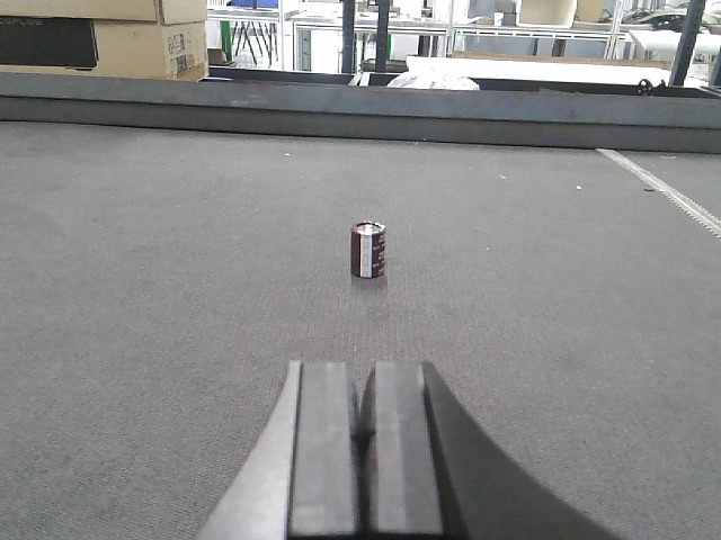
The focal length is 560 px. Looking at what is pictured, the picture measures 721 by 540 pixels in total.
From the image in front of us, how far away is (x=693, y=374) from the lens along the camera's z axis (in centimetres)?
37.6

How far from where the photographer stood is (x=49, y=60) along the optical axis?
0.925 metres

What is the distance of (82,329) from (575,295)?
38.4cm

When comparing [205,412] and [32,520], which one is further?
[205,412]

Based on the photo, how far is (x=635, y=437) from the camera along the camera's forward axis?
0.320 m

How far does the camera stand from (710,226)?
1.996 feet

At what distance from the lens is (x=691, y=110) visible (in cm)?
85.6

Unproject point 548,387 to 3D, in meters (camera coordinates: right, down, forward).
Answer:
(0.121, 0.087, 0.357)

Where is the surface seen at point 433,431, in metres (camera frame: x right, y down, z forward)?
(0.012, 0.029, 0.089)

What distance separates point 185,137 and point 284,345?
1.944 ft

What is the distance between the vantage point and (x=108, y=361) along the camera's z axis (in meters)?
0.366

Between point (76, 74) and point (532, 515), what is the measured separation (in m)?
1.050

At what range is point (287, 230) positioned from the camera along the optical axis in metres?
0.569

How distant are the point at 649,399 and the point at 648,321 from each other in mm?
101

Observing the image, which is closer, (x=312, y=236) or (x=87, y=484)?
(x=87, y=484)

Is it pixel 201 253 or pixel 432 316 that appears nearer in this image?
pixel 432 316

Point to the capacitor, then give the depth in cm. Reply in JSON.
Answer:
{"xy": [368, 250], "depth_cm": 47.2}

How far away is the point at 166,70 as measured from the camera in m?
0.934
